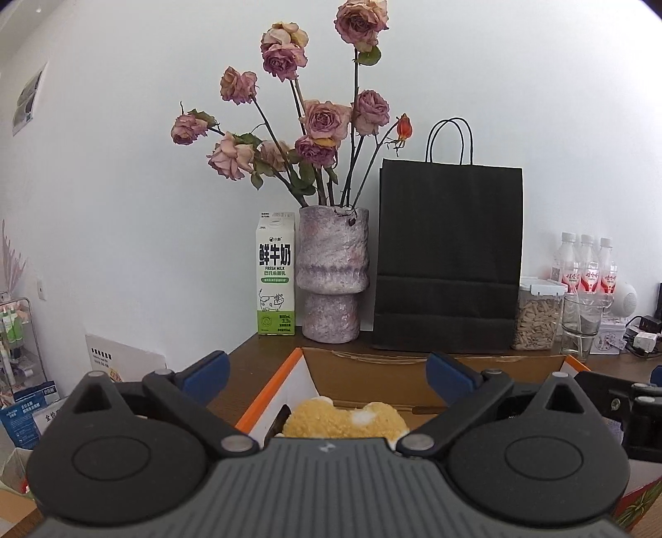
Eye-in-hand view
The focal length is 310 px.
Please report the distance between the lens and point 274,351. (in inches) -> approximately 20.4 inches
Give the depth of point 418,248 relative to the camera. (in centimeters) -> approximately 50.2 centimeters
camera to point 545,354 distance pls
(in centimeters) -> approximately 46.1 centimeters
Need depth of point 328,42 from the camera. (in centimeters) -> approximately 57.0 centimeters
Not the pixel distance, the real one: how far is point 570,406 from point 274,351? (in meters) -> approximately 0.488 meters
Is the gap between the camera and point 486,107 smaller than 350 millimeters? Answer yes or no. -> no
